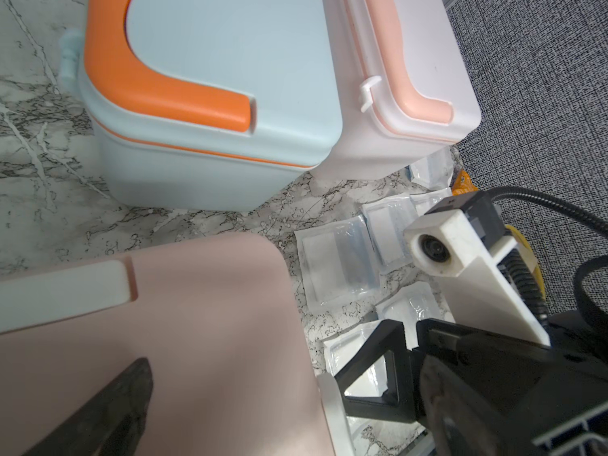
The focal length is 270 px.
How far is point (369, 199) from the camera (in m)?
0.405
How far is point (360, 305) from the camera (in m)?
0.347
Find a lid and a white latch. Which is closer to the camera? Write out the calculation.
Lid: pixel (205, 52), depth ≈ 14.1 cm
White latch: pixel (366, 99), depth ≈ 25.0 cm
Depths: 14.1 < 25.0
Closer: lid
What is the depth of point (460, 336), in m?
0.156
